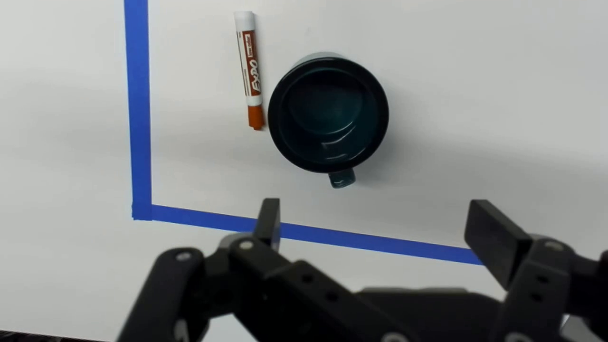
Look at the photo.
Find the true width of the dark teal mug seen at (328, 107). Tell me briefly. Probably around 105 mm.
